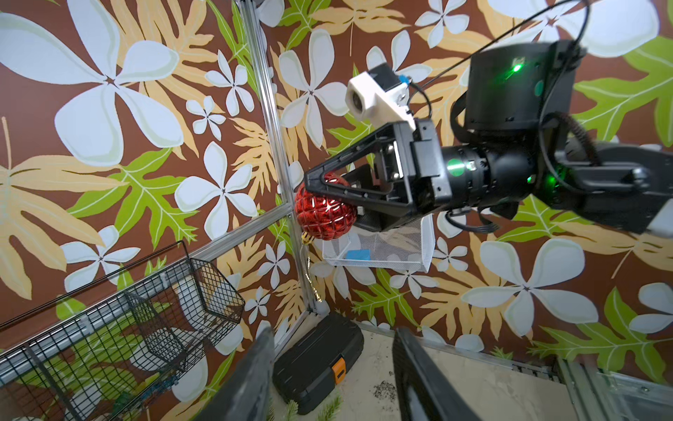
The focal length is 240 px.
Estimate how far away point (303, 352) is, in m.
0.64
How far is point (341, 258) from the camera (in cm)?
61.1
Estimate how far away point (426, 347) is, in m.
0.67
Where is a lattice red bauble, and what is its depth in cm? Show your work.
Position in the image: (326, 216)
Opposite edges: (295, 204), (349, 228)
Size in pixels = √((349 - 295)² + (228 - 204)²) = 59 px
Actual size ≈ 4.8 cm
Depth = focal length · actual size / size in pixels = 240 · 4.8 / 59 = 19.5 cm
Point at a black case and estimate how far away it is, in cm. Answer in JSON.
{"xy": [305, 376], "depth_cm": 57.4}
